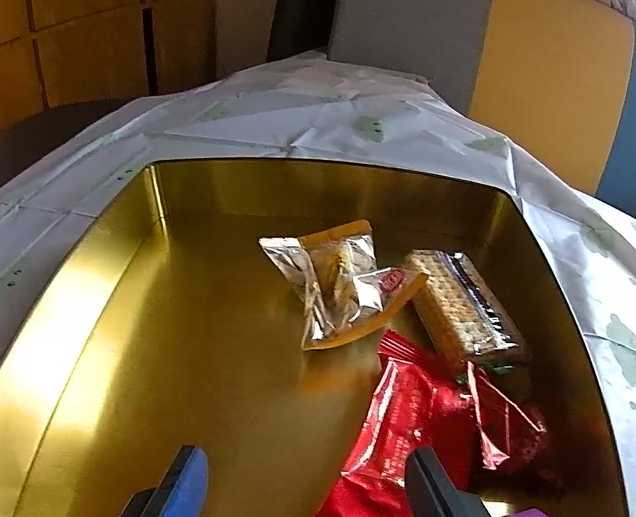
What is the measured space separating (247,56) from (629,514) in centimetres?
152.1

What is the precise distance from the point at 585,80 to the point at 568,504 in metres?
1.00

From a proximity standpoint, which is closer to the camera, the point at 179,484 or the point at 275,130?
the point at 179,484

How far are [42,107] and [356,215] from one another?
82.1 cm

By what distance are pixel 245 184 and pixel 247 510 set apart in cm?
22.7

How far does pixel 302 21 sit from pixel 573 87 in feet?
2.35

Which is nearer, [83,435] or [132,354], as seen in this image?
[83,435]

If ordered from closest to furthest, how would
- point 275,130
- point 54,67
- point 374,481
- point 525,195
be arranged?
point 374,481, point 525,195, point 275,130, point 54,67

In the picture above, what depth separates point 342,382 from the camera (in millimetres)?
205

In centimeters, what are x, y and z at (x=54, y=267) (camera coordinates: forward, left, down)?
(27.0, 20.3, -0.3)

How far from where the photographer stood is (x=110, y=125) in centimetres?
50.4

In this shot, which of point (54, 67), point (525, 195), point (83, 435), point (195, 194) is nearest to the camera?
point (83, 435)

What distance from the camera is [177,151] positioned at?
41.7cm

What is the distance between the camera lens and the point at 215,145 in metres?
0.43

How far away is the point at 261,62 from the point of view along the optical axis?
1.32 metres

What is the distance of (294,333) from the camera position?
0.751 ft

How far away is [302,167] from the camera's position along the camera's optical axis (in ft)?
0.97

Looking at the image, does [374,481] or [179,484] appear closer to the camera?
[179,484]

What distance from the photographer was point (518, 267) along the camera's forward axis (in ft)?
0.82

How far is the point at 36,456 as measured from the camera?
0.15 meters

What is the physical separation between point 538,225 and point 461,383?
0.24 m

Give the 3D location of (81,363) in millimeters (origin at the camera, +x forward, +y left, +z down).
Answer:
(201, 137, 55)

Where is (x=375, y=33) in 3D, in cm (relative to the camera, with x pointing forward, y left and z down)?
(91.1, -14.5, -57.6)
